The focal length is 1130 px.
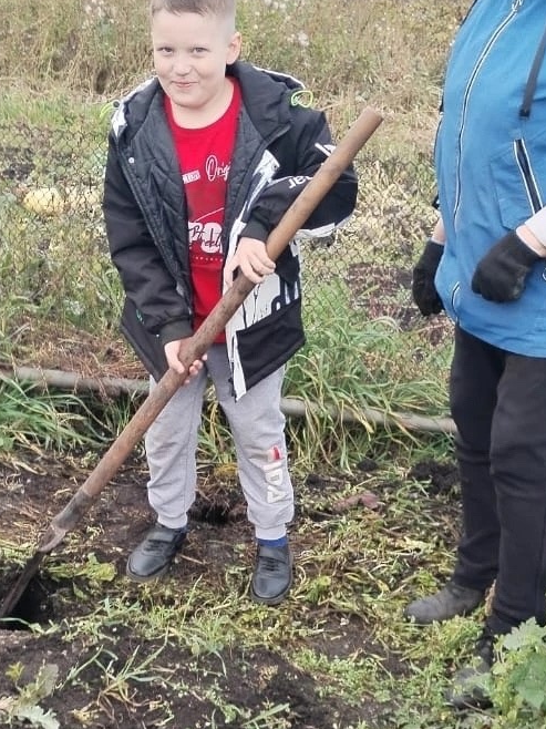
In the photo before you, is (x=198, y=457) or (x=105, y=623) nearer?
(x=105, y=623)

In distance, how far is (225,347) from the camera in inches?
126

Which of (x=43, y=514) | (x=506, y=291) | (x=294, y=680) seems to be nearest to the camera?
(x=506, y=291)

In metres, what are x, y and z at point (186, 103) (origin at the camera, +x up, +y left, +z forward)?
(0.68, 0.23, 3.05)

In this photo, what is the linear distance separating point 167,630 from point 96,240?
2229 millimetres

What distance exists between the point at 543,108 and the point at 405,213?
4.62 meters

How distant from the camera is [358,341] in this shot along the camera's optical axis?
448 cm

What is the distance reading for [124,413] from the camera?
4.33 metres

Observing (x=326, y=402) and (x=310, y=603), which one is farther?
(x=326, y=402)

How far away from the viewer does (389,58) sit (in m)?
11.5

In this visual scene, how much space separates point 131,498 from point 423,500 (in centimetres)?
105

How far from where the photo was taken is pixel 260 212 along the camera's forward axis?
118 inches

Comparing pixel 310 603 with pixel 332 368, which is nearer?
pixel 310 603

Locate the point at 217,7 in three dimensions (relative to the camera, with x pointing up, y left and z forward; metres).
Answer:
(0.89, 0.14, 2.96)

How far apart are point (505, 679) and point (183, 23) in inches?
71.1

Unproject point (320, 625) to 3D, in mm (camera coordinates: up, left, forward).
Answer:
(-784, -143, 3323)

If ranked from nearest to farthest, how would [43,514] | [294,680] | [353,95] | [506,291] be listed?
[506,291]
[294,680]
[43,514]
[353,95]

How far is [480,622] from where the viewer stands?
3.25 m

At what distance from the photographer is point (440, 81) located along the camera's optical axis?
1180cm

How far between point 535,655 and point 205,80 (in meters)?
1.66

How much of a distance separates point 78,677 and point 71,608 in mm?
520

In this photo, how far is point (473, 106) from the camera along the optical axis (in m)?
2.66

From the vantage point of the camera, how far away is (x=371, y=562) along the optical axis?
367 centimetres
